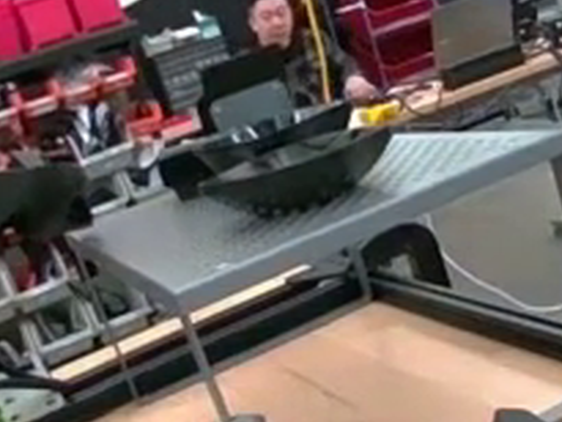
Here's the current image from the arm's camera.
Operator: Tell me the distance from the viewpoint to pixel 108,385.
Robot: 73.7 centimetres
Operator: Tell me how far into the scene pixel 149,237 sits, measured from the camera.
Robot: 55.5 centimetres
Operator: Compute the depth of pixel 20,91 in camera coordinates.
Robot: 227.4 centimetres
Operator: Compute the depth of pixel 119,152 in camera coordinates.
Robot: 231.4 centimetres
Operator: Which one is more distant from the lens: pixel 146,108 or pixel 272,412?
Robot: Pixel 146,108
Operator: From the camera, how far is pixel 344,280?
Robot: 80.6 centimetres
